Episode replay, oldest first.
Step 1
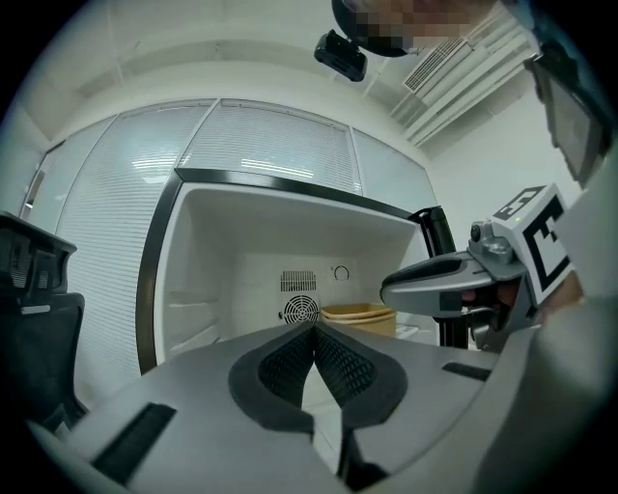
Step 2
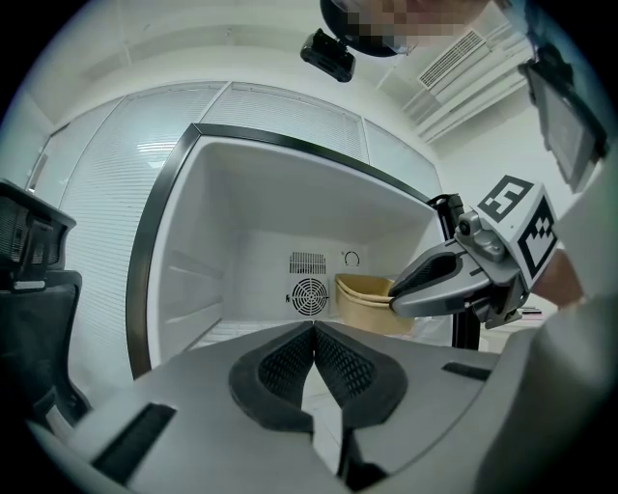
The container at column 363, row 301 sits 0.165m from the camera.
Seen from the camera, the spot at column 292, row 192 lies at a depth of 0.185m.
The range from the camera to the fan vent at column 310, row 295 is 0.314m.
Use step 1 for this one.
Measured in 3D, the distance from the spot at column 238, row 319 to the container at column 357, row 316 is 0.242m.
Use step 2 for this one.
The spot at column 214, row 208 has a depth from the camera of 0.158m.
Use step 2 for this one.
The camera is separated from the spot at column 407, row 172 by 1.046m.
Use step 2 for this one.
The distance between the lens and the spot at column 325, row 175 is 0.161m.
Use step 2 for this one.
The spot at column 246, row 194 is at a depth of 0.176m.
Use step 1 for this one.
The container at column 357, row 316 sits 0.187m from the camera.
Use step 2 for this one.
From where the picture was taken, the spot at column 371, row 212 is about 0.245m away.
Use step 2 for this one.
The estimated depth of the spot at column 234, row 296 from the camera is 0.260m.
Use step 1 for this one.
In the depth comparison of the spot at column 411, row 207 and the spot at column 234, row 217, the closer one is the spot at column 234, row 217.
